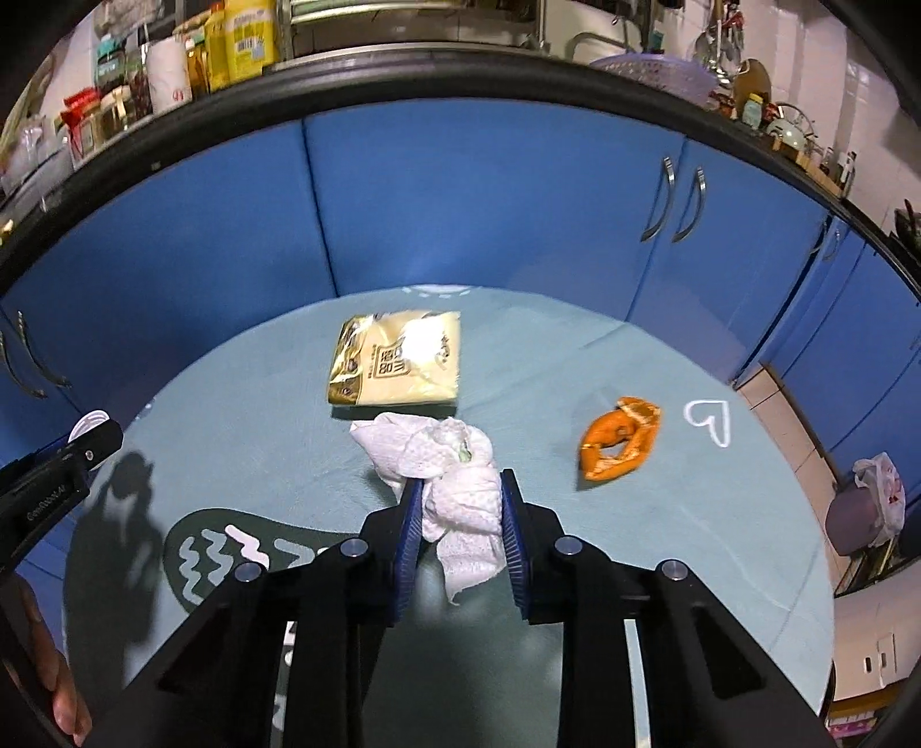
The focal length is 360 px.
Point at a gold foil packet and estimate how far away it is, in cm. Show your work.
Pixel: (398, 363)
Opposite edges: (330, 369), (459, 356)
Span in the image = √((459 − 330)² + (369 − 356)²) = 130 px
Real span ≈ 7.4 cm
Distance = focal length × real span ÷ span in the image = 360 × 7.4 ÷ 130 = 20.5 cm
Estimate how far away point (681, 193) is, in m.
0.308
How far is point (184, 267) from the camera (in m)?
0.205
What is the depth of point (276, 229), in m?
0.221
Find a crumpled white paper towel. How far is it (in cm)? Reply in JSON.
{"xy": [455, 461], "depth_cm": 11.8}
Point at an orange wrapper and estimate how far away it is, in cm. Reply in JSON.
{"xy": [618, 445], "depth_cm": 19.0}
